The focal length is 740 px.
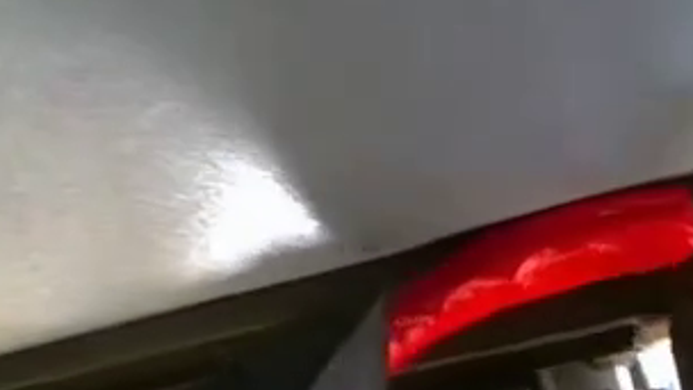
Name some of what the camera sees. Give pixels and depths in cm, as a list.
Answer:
- red chili pepper (545, 261): 10.0 cm

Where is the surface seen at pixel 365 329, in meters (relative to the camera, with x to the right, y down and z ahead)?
(0.003, 0.015, 0.086)

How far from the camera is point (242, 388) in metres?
0.071

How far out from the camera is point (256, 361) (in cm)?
7.6

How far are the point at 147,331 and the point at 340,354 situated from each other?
0.183ft

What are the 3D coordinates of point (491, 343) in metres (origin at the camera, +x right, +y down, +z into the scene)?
(0.022, 0.022, 0.109)

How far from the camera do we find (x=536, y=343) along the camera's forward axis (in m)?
0.108

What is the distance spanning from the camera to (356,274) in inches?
4.30

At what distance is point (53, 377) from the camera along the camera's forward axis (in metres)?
0.128

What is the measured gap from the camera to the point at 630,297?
10.7cm

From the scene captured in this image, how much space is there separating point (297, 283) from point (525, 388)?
0.039m

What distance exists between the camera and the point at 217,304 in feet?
0.397

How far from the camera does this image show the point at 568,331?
0.108 meters

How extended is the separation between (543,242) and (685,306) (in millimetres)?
21
